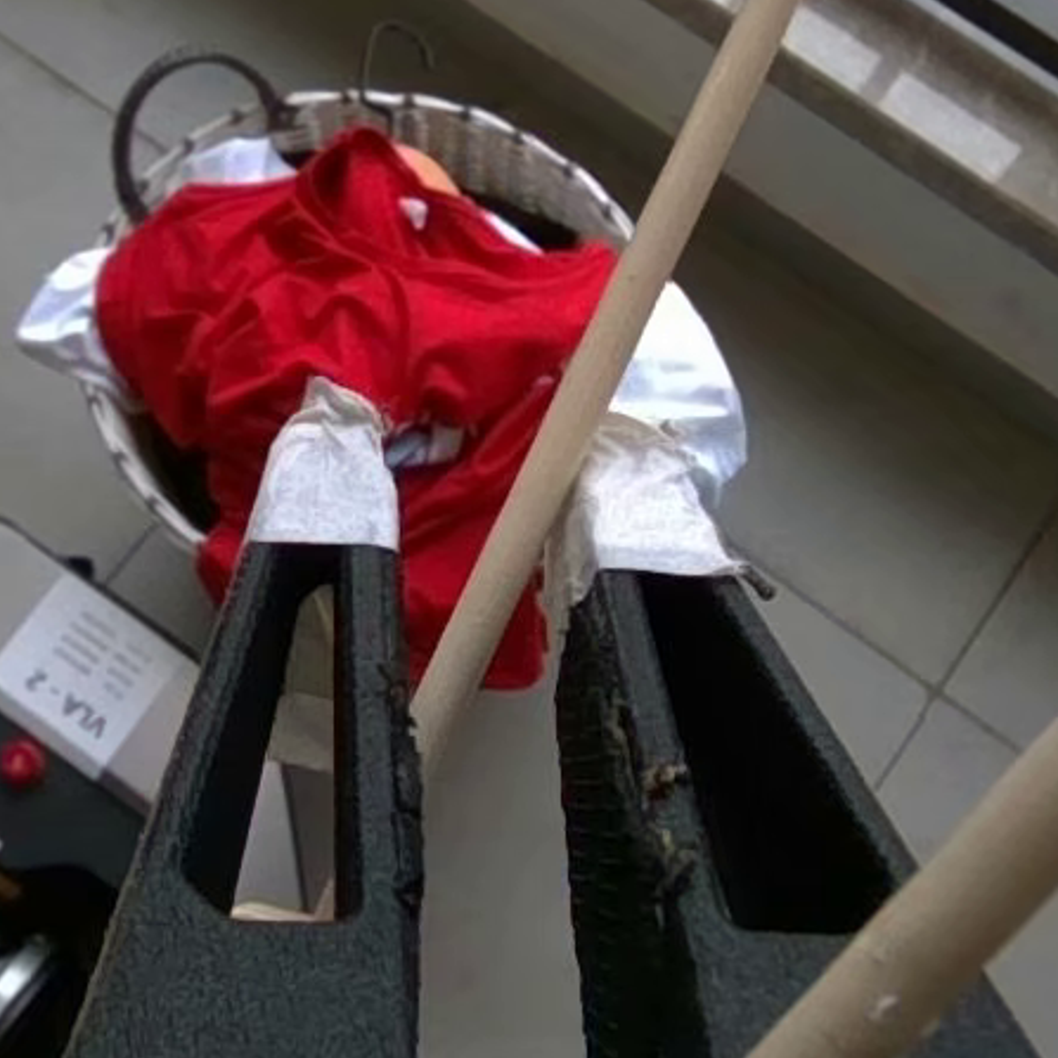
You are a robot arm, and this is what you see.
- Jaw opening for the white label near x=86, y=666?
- ~10.1 centimetres
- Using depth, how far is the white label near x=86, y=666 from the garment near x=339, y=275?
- ~30.0 centimetres
